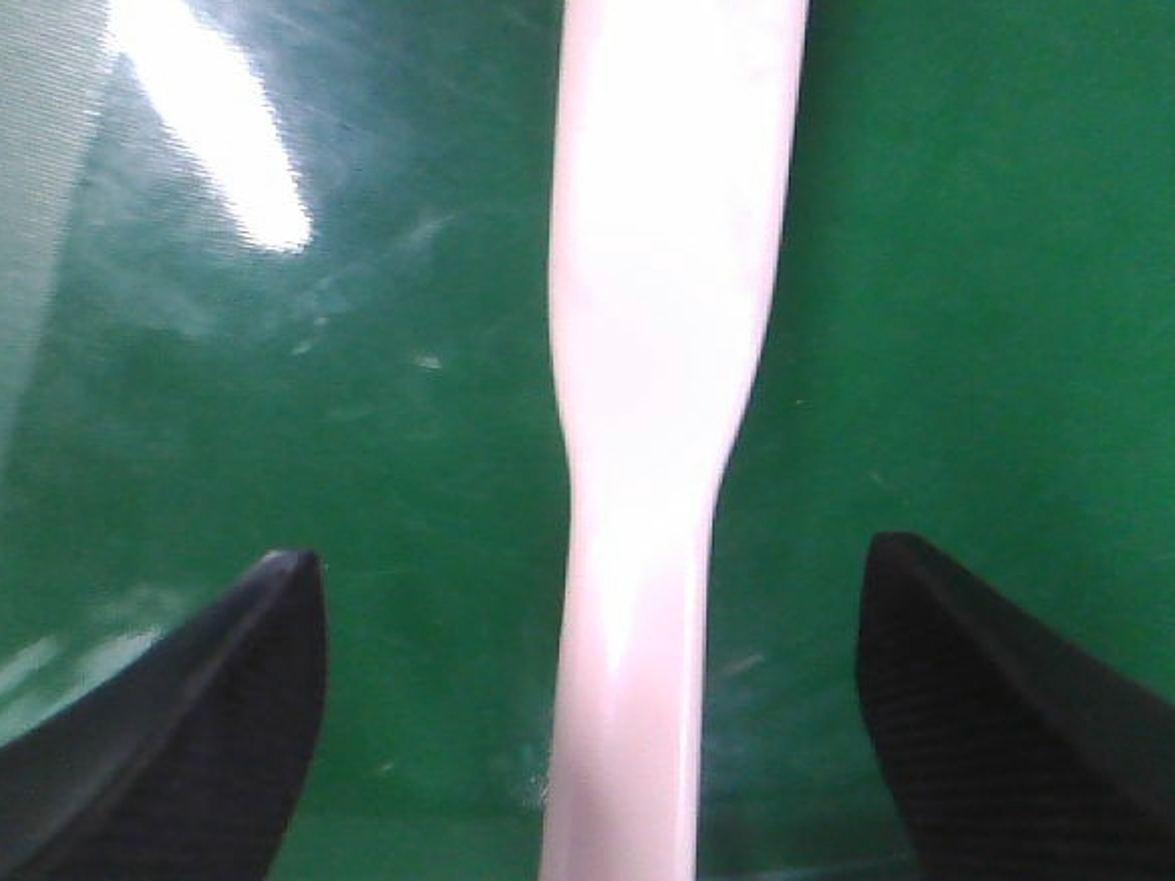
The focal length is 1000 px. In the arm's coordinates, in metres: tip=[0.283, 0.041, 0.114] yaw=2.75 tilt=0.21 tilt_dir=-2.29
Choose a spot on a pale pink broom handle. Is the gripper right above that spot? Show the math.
Pale pink broom handle: pixel (683, 5)
Where the gripper would land: (565, 492)
Error right in the image ≈ 0.018 m
Error up in the image ≈ 0.080 m
Image right, in the arm's axes = (cos(yaw), sin(yaw)) = (cos(2.75), sin(2.75)) = (-0.924, 0.382)
Image up, in the arm's axes = (-sin(yaw), cos(yaw)) = (-0.382, -0.924)
Move = error right × image right + error up × image up = 0.018 × (-0.924, 0.382) + 0.080 × (-0.382, -0.924) = (-0.047, -0.067) m
Goal = tip + move = (0.283, 0.041) + (-0.047, -0.067) = (0.236, -0.026) m
Length of the move = √((-0.047)² + (-0.067)²) = 0.082 m
Lined up (within 0.02 m)? 0.082 ≥ 0.02, so no
